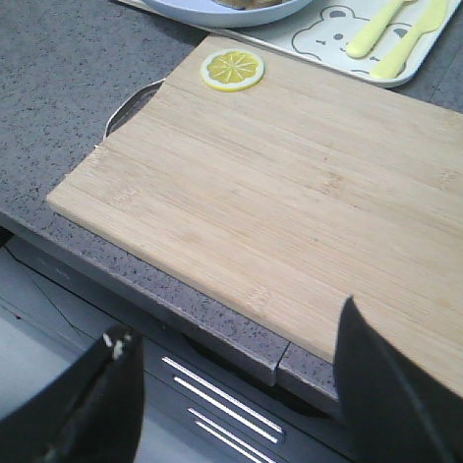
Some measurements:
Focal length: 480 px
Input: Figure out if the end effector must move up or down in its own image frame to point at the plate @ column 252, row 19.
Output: Needs to go up.
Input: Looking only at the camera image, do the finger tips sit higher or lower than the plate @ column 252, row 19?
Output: The finger tips are lower in the camera image.
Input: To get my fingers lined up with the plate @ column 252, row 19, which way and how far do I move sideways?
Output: Best guess: 1.9 cm to the right.
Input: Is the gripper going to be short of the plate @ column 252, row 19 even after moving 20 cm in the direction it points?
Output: Yep
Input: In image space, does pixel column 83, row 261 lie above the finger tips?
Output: Yep.
